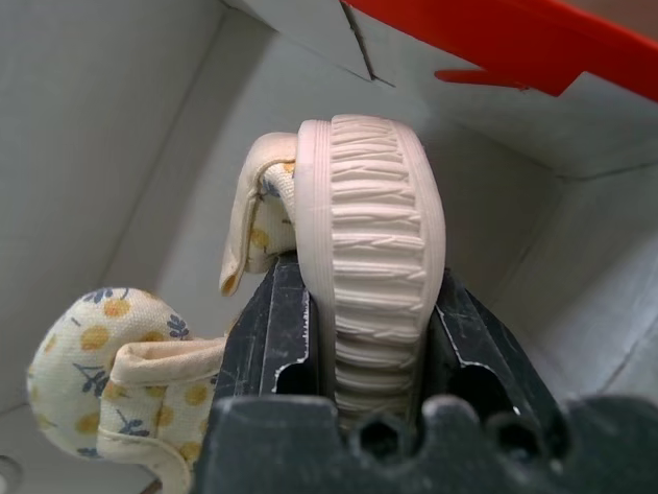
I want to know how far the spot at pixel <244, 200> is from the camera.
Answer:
87 mm
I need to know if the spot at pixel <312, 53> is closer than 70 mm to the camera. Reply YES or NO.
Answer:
NO
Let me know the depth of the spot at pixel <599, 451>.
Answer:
53 mm
